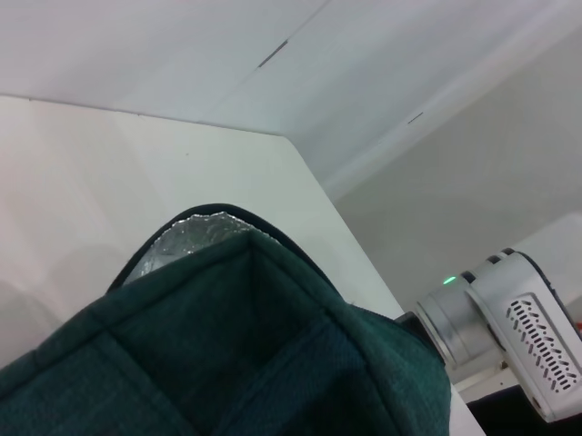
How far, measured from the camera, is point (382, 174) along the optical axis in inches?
58.80

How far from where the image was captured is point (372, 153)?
1.305m

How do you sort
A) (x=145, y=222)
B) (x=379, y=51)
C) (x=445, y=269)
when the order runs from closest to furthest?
(x=145, y=222), (x=379, y=51), (x=445, y=269)

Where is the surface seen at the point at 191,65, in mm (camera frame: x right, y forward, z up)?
(-91, 541, 150)

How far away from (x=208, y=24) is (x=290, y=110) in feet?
1.013

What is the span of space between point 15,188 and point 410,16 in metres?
0.529

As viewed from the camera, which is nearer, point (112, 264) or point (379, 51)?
point (112, 264)

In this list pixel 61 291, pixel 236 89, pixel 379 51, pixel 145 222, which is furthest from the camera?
pixel 379 51

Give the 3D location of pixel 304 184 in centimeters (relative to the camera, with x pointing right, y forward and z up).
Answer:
(2.9, 85.2, 5.5)

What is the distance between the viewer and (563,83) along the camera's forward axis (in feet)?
4.329

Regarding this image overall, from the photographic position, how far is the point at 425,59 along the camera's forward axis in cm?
90.1

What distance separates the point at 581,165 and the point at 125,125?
1.177 meters

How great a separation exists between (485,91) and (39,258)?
1.211m

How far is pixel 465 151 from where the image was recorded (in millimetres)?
1417

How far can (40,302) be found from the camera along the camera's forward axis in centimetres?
35.5

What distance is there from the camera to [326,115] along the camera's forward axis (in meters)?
0.899

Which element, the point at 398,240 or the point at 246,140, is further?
the point at 398,240

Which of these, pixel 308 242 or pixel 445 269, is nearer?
pixel 308 242

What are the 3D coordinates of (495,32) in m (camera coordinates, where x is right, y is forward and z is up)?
(0.361, 0.963, 0.325)

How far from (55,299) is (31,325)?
0.095 ft

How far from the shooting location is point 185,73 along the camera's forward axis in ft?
1.799

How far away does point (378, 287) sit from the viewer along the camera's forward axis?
2.839 ft

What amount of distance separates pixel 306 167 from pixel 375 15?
29.8 centimetres
